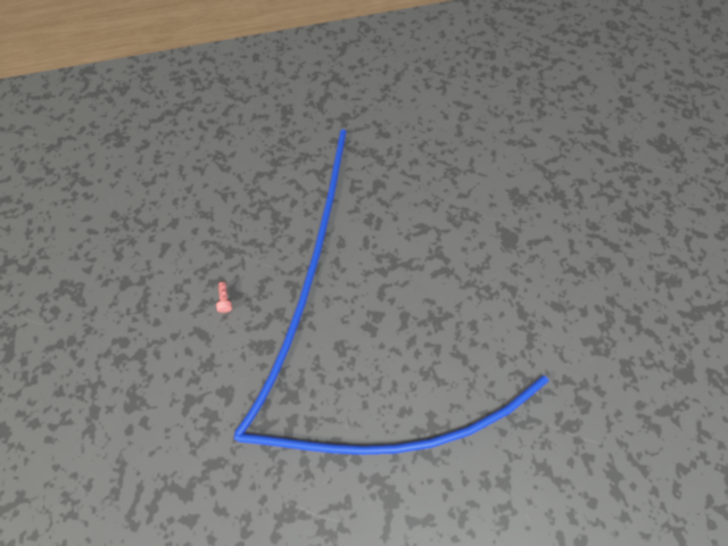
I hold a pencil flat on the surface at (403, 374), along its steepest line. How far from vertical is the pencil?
90°.

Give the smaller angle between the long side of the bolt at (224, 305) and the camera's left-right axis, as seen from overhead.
78°.

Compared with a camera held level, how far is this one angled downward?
64°.

